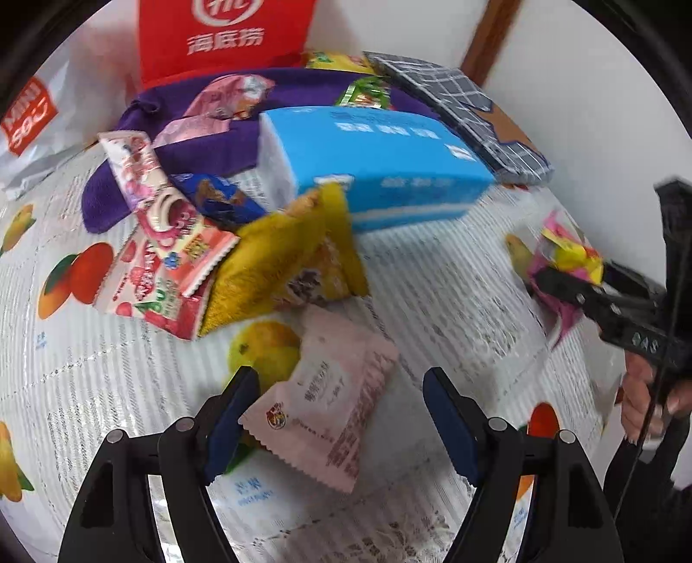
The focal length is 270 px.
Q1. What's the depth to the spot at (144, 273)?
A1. Estimated at 11.3 cm.

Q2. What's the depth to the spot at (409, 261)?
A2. Estimated at 17.4 cm.

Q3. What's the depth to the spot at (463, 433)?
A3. Estimated at 7.0 cm.

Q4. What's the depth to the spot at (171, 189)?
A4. Estimated at 10.2 cm.

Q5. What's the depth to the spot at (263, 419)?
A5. Estimated at 9.2 cm.

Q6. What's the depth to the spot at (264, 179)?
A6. Estimated at 17.4 cm.

